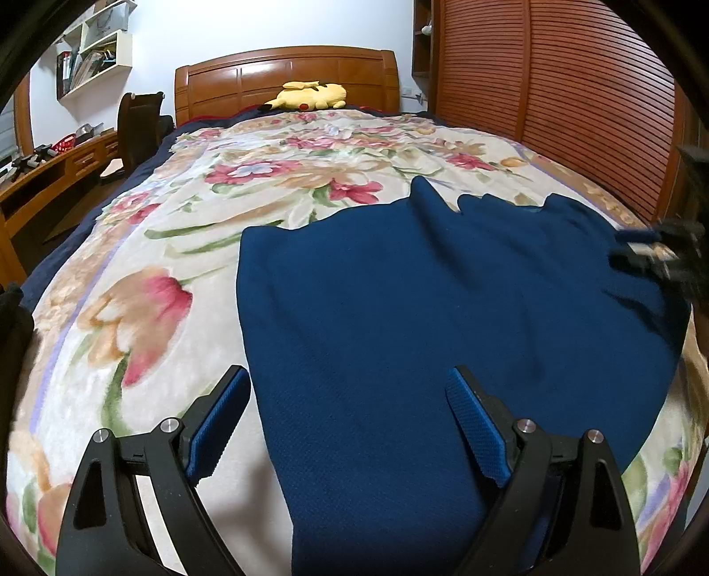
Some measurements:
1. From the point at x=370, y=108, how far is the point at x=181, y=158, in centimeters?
109.5 centimeters
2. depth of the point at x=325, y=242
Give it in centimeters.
22.7 centimeters
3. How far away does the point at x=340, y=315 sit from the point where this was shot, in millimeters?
167 millimeters
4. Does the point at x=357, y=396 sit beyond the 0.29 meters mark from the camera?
no
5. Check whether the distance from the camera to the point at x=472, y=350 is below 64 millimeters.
no
